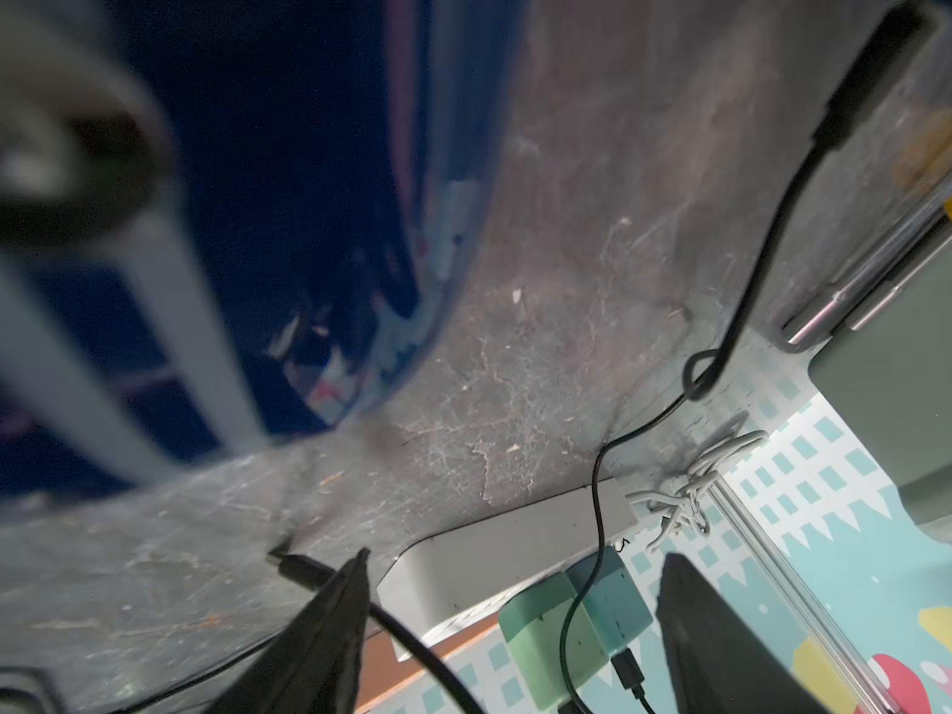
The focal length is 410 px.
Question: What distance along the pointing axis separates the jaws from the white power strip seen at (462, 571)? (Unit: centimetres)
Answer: Around 5.3 cm to go.

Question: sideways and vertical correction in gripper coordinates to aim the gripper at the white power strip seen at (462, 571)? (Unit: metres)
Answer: Shift 0.020 m left and 0.068 m down.

